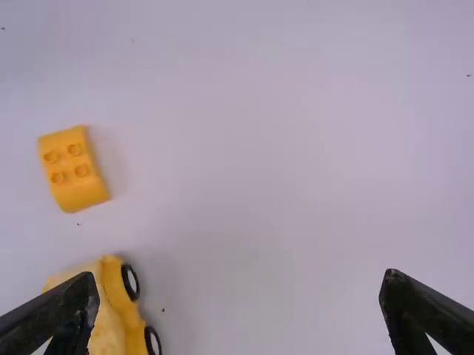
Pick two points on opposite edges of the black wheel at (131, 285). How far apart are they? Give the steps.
Actual size ≈ 2.5 cm
Endpoints: (126, 263), (135, 299)
Size in the image = √((135 − 126)² + (299 − 263)²) = 37 px
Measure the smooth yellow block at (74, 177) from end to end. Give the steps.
Actual size ≈ 5.6 cm
Endpoints: (59, 132), (85, 207)
Size in the image = √((85 − 59)² + (207 − 132)²) = 79 px
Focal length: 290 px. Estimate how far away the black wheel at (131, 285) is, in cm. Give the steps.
Depth = focal length × actual size ÷ size in the image = 290 × 2.5 ÷ 37 = 19.6 cm
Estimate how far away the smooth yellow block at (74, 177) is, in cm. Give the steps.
Depth = focal length × actual size ÷ size in the image = 290 × 5.6 ÷ 79 = 20.6 cm
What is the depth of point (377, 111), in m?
0.26
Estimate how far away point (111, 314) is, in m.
0.18
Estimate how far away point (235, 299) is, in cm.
22.7
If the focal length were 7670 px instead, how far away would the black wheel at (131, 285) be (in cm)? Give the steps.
Depth = focal length × actual size ÷ size in the image = 7670 × 2.5 ÷ 37 = 518.2 cm
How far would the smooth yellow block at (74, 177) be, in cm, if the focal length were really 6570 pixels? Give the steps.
Depth = focal length × actual size ÷ size in the image = 6570 × 5.6 ÷ 79 = 465.7 cm
